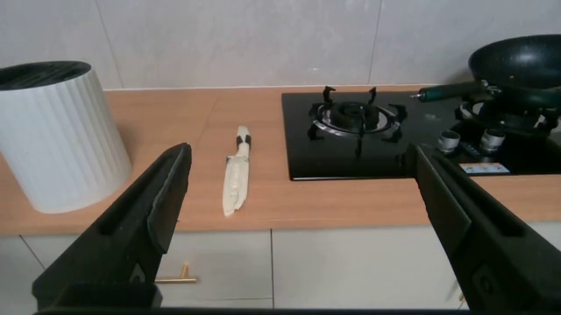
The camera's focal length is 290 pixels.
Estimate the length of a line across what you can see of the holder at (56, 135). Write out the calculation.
True size: about 23.2 cm
Endpoints: (29, 63), (84, 206)
Size in the image = sqrt((84 - 29)^2 + (206 - 63)^2) = 153 px
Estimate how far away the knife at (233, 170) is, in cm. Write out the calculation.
True size: about 4.2 cm
Endpoints: (225, 170), (248, 172)
Size in the image = sqrt((248 - 225)^2 + (172 - 170)^2) = 23 px
Distance = focal length * true size / size in the image = 290 * 4.2 / 23 = 53.0 cm
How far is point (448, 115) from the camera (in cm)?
72.9
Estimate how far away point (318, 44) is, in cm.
85.8
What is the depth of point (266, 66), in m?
0.893
